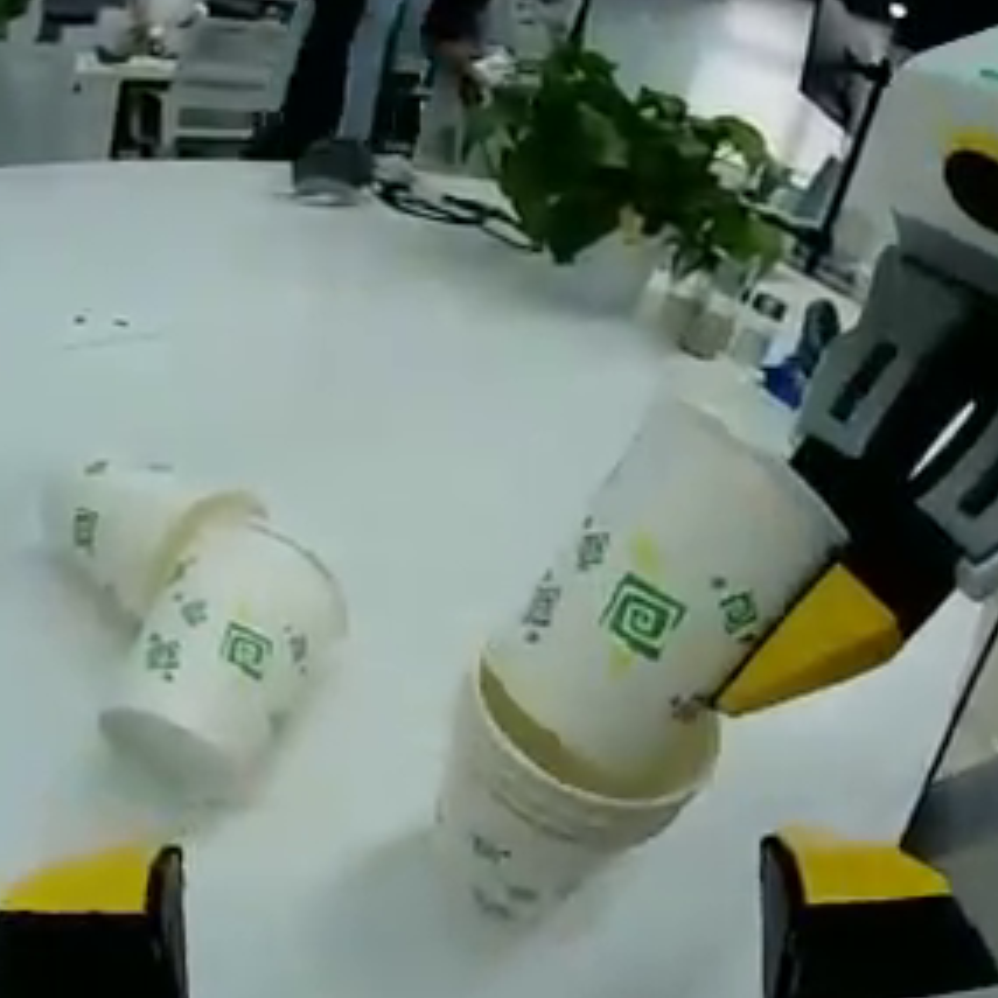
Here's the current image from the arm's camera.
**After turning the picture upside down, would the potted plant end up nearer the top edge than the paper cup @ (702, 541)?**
no

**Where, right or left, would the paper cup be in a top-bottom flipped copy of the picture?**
right

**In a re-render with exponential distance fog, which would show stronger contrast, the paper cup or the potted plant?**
the paper cup

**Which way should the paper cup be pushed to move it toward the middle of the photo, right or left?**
left

